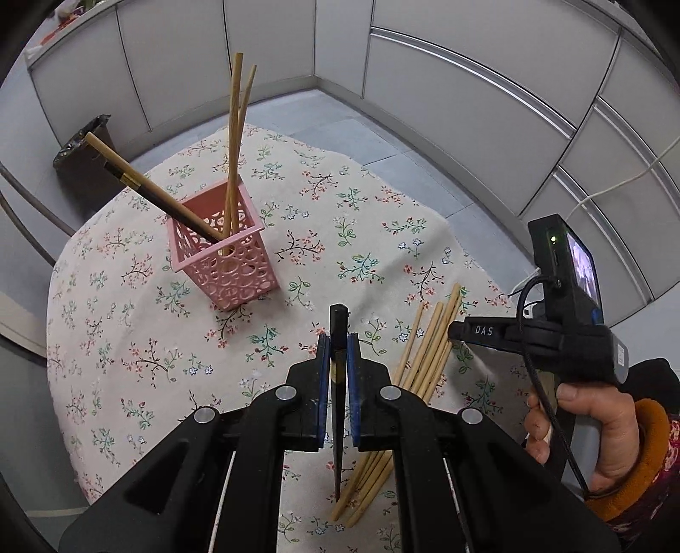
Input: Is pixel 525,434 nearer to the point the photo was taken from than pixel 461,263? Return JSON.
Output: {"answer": true}
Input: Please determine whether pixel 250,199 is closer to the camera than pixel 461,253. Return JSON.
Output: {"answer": true}
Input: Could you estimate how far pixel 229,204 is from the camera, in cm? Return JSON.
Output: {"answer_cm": 21.2}
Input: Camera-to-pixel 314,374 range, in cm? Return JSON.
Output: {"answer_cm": 8.6}
